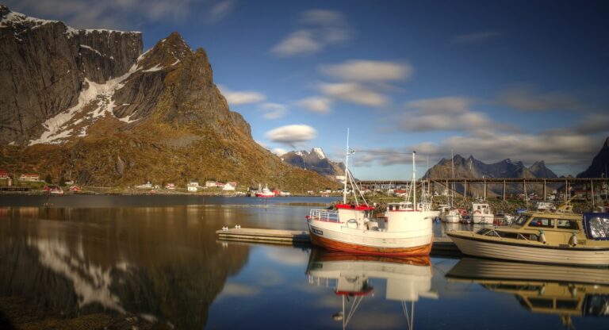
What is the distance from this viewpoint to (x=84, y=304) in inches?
804

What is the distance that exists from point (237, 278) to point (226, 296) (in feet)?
15.0

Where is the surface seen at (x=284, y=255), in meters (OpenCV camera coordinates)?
(-1.94, 8.63, 36.41)

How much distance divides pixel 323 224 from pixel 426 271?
1022 centimetres

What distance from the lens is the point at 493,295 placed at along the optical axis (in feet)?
79.8

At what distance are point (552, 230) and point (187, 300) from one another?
2844cm

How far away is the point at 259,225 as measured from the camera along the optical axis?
60.9 m

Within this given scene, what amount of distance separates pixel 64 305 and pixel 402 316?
708 inches

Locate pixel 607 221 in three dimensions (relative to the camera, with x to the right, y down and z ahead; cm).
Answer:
(2393, 447, 2995)

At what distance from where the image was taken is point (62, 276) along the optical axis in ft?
85.4

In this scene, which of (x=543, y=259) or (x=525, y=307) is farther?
(x=543, y=259)

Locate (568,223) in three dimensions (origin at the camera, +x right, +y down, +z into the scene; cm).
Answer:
(2146, 473, 3081)

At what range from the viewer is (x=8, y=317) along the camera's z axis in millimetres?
17828

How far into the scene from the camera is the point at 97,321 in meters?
17.8

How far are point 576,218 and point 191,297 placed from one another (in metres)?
29.9

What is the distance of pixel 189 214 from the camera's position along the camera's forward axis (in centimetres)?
7969

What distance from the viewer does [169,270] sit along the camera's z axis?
93.4 feet

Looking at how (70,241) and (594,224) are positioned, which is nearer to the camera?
(594,224)

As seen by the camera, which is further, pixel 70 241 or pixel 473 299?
pixel 70 241

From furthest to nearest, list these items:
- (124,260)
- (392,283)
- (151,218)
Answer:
(151,218), (124,260), (392,283)

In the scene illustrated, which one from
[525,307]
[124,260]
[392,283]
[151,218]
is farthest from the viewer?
[151,218]

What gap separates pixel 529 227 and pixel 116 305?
3102 cm

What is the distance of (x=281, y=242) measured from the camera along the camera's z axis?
41188mm
